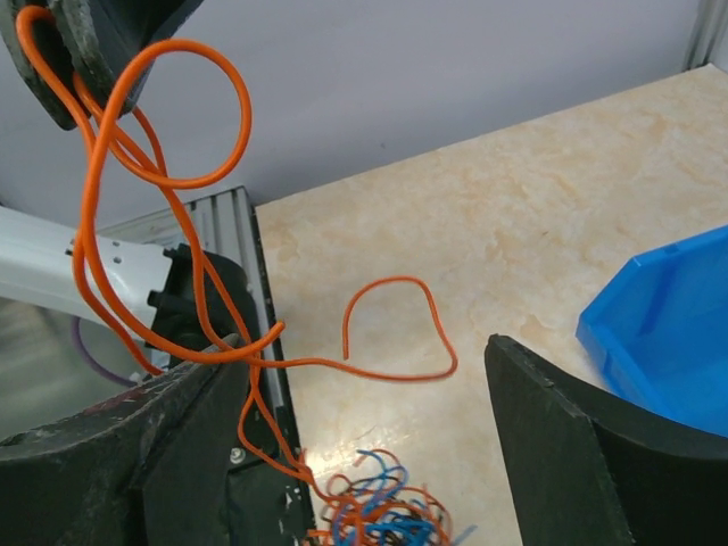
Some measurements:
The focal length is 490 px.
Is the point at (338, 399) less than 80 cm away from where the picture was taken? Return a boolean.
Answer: True
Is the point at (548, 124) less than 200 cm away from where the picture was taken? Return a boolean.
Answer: True
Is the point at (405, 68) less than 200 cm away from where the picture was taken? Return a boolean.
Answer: True
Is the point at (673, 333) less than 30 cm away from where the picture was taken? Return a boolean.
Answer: False
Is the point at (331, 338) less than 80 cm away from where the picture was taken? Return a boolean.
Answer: True
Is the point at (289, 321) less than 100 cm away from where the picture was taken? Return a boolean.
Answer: True
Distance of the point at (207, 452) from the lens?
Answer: 11.3 cm.
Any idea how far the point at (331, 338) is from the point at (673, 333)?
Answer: 32.5 cm.
